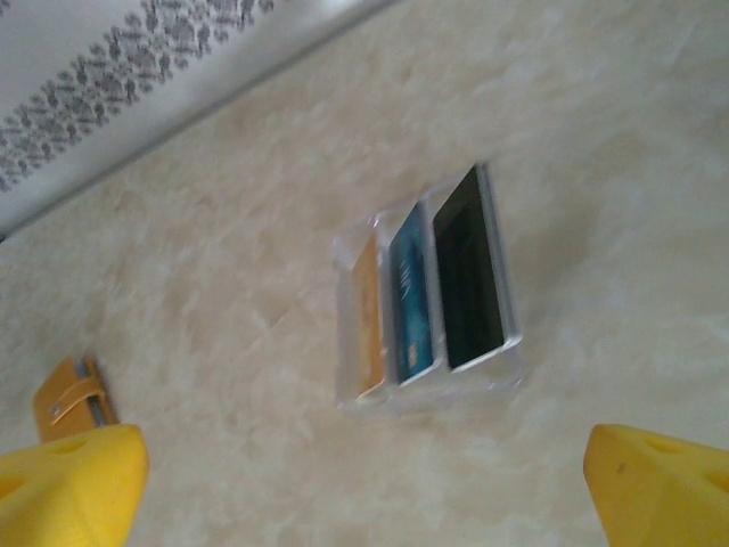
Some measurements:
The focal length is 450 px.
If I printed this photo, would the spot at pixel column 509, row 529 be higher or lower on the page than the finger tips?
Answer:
lower
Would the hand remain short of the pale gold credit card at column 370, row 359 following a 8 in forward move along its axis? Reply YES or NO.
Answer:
NO
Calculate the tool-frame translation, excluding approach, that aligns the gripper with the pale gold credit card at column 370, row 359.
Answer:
right 0.1 in, down 2.9 in
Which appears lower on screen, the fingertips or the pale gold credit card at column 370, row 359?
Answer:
the fingertips
